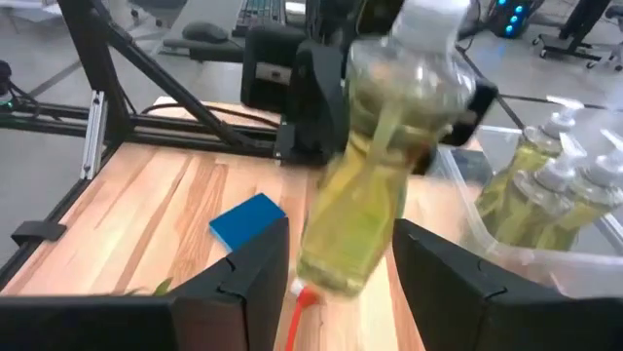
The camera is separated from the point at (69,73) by 275 cm.
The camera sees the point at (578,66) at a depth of 402 cm.
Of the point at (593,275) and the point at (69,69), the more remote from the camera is the point at (69,69).
